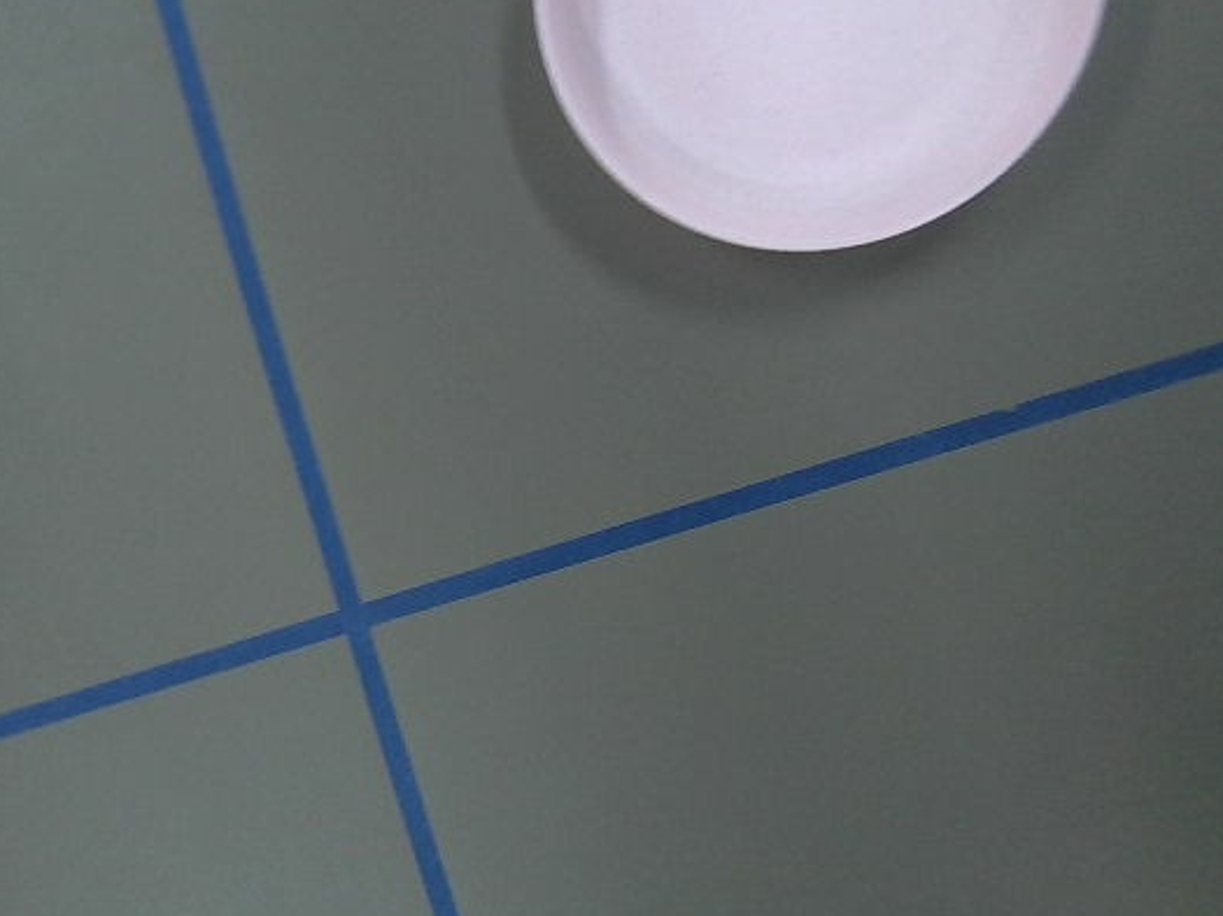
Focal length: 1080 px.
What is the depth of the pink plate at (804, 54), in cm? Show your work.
Actual size: about 19.8 cm
Edges: (543, 53), (1086, 53)
Size in the image = 1086 - 543 = 543 px
Distance from the camera = focal length * actual size / size in the image = 1080 * 19.8 / 543 = 39.4 cm
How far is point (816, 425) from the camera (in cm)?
42.8
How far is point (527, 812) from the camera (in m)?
0.446
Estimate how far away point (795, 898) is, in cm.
43.6
